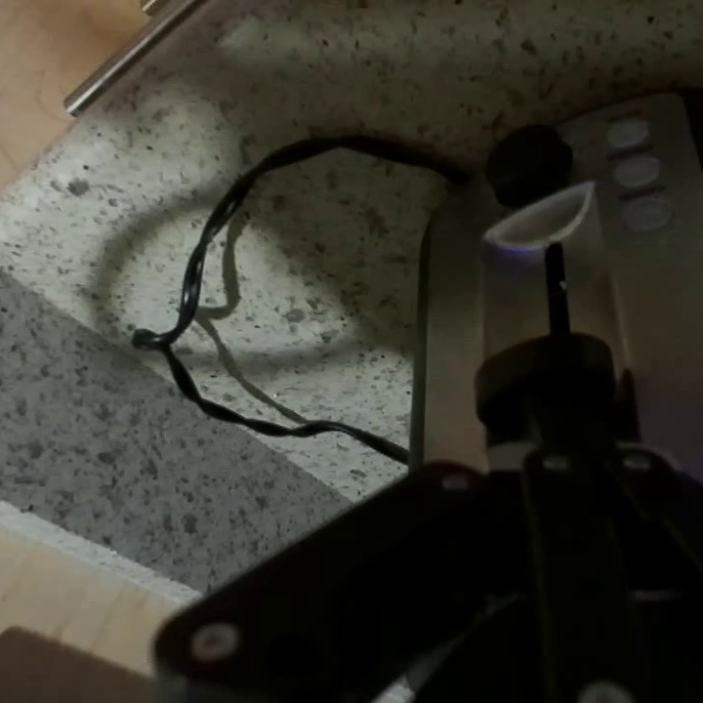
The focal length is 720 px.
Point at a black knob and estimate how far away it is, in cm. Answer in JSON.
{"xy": [531, 157], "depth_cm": 23.4}
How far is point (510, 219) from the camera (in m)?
0.236
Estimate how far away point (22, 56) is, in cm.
42.5
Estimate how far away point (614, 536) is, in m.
0.099
